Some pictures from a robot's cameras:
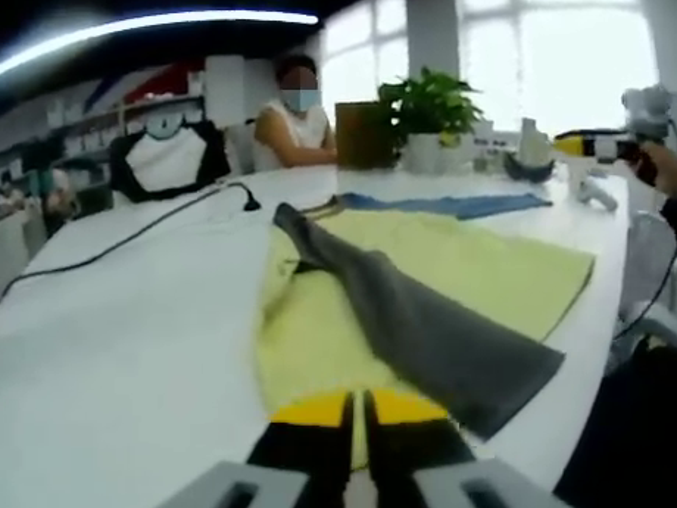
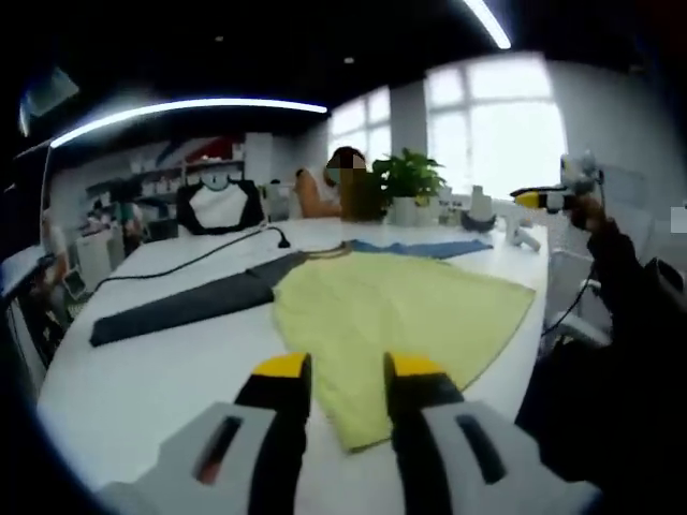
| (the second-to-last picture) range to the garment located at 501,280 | 266 mm. |
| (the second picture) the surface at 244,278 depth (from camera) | 370 mm. |
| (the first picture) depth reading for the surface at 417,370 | 170 mm. |
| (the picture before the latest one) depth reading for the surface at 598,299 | 214 mm. |
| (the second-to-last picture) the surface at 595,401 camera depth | 120 mm. |
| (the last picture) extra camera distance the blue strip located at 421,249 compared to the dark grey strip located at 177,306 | 311 mm. |
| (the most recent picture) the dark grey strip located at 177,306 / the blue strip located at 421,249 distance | 547 mm. |
